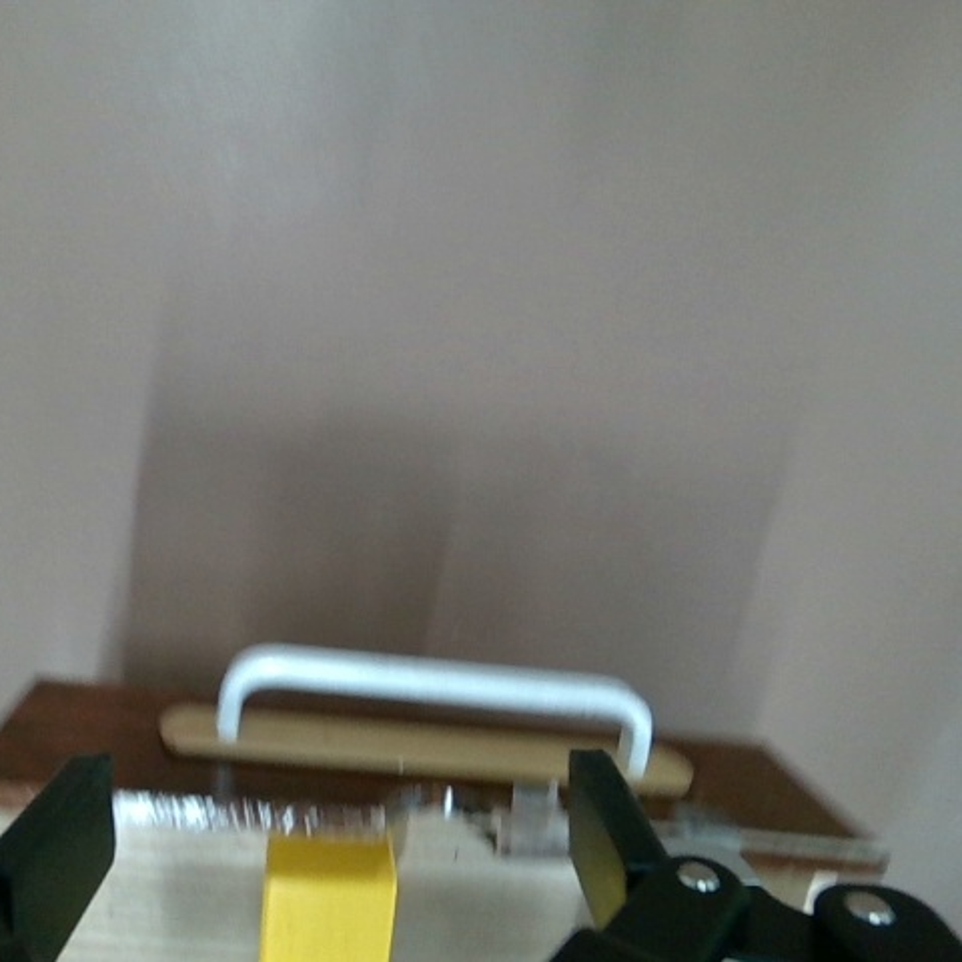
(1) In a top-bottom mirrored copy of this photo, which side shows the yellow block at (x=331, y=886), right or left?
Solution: left
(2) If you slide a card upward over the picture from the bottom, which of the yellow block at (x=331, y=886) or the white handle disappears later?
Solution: the white handle
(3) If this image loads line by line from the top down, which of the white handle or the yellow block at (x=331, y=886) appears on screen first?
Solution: the white handle
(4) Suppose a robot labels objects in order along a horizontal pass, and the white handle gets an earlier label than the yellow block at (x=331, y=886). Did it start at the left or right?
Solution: right
